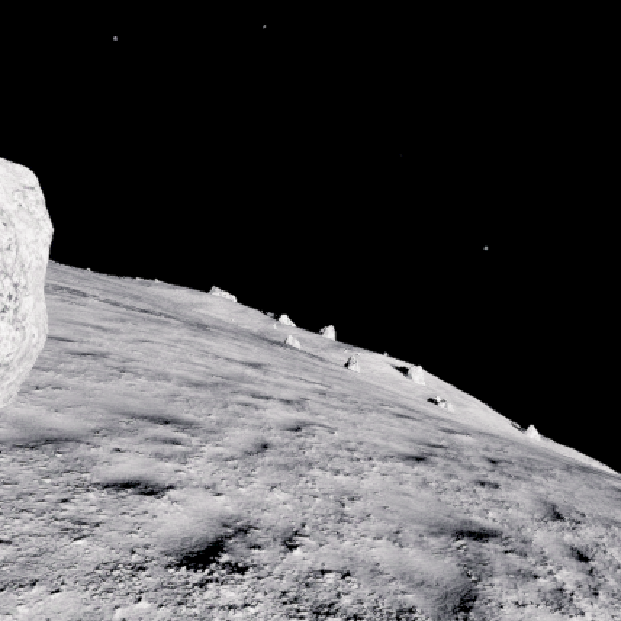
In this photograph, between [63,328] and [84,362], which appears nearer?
[84,362]

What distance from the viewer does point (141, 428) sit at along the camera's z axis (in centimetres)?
569

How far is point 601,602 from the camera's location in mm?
4948

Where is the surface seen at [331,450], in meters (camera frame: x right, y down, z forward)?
(0.30, 2.15, 7.25)

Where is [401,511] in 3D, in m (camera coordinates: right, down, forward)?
(1.07, 2.41, 5.75)

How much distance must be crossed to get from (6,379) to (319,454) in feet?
19.7

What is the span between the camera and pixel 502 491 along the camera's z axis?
25.7ft

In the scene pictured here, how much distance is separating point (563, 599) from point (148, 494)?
4.13 m

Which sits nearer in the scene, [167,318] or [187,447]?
[187,447]

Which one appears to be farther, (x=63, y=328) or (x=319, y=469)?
(x=63, y=328)

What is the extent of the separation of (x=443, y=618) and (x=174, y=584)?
2160 millimetres

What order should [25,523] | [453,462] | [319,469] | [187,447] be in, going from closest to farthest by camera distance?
[25,523]
[187,447]
[319,469]
[453,462]

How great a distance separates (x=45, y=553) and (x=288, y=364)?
11911 millimetres

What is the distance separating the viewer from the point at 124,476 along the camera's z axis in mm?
4407

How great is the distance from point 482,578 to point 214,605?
2855mm

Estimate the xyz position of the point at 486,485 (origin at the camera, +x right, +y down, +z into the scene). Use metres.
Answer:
(2.86, 2.86, 7.90)

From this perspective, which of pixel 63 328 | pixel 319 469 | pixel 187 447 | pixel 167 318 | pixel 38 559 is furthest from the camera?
pixel 167 318

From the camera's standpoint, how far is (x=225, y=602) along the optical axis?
320cm

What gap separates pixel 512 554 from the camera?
5.44 m

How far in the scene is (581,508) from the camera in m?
8.20

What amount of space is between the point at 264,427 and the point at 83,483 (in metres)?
3.56

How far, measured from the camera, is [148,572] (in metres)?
3.23

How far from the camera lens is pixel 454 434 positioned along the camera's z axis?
39.6ft
